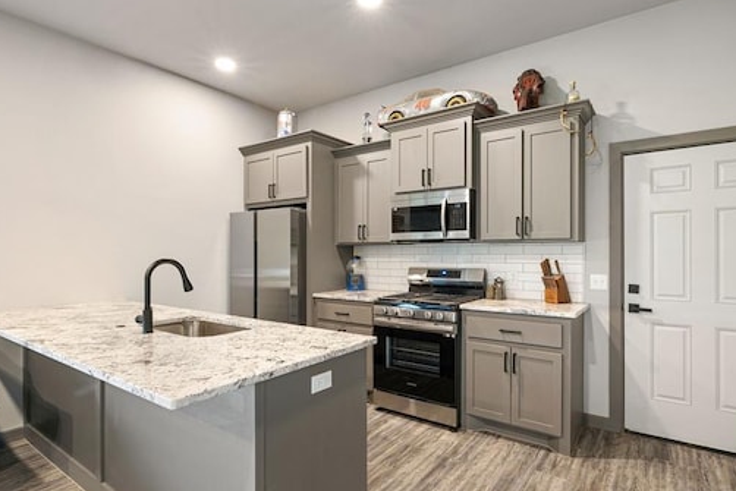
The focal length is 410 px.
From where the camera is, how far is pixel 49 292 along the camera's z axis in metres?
3.11

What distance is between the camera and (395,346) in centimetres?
333

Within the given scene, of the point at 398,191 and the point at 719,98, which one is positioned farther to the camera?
the point at 398,191

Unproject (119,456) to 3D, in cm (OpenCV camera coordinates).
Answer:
(-123, 105, 207)

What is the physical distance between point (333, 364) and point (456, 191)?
206cm

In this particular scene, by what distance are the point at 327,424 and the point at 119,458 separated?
1.18 m

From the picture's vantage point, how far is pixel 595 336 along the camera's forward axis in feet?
9.81

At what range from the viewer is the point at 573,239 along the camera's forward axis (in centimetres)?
283

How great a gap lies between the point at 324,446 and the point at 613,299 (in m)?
2.36

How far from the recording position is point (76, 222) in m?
3.27

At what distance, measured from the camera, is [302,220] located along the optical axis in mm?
3981

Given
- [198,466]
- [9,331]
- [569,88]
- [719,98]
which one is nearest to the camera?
[198,466]

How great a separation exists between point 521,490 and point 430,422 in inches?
39.3

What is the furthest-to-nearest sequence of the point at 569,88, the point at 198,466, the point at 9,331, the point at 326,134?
the point at 326,134 → the point at 569,88 → the point at 9,331 → the point at 198,466

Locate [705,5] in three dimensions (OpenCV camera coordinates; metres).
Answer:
(2.22, -1.57, 2.66)

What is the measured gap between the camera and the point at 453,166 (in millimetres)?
3311

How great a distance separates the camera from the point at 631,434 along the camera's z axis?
113 inches

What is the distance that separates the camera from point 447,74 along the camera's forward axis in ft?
12.4

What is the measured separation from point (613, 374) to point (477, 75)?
2.65 meters

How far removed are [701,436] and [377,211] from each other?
9.62 ft

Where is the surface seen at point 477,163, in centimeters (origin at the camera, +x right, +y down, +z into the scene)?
(88, -65, 328)

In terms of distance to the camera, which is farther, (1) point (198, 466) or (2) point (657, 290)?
(2) point (657, 290)

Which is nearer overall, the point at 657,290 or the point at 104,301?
the point at 657,290
